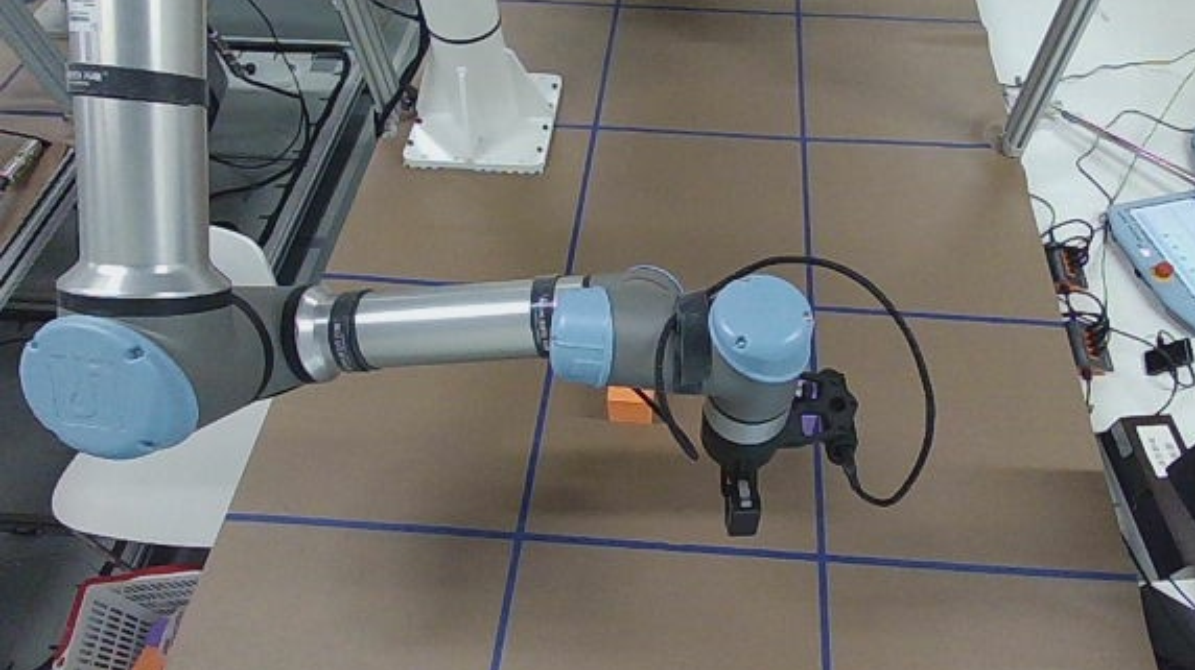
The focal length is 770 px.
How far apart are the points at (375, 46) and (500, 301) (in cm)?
86.5
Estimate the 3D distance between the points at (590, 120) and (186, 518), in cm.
106.2
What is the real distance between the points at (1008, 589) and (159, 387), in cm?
95.0
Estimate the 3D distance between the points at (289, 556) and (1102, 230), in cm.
147.0
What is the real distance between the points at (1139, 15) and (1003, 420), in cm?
133.2
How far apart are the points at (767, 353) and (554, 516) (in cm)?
59.7
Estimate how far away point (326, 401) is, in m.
1.131
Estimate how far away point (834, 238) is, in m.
1.318
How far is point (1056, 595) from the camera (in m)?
0.975
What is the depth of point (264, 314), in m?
0.699
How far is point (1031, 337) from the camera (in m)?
1.202
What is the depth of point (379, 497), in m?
1.048
